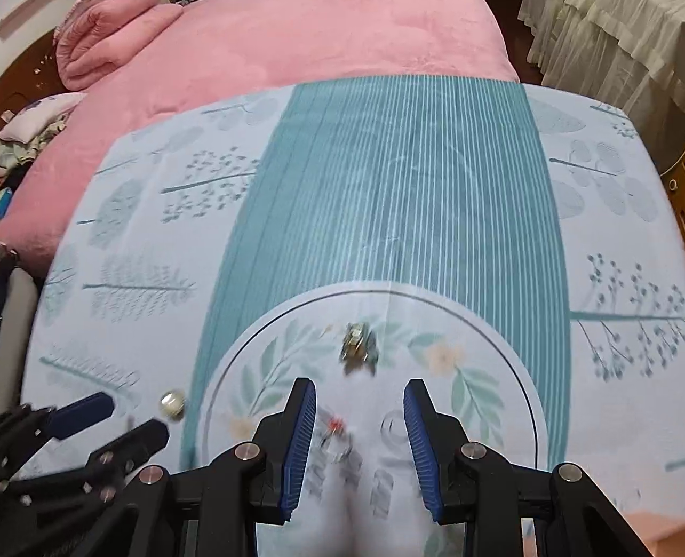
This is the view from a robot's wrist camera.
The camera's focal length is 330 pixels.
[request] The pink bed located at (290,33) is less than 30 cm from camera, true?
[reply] No
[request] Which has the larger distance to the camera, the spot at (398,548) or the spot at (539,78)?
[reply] The spot at (539,78) is the more distant one.
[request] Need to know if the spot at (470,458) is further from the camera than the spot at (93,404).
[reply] No
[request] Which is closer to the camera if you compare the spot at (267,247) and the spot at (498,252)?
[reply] The spot at (498,252), it seems.
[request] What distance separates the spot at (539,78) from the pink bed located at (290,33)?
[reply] About 128.1 cm, straight-line.
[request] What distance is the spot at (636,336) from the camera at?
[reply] Roughly 14.5 cm.
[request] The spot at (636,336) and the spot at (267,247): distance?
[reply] My estimate is 25.7 cm.
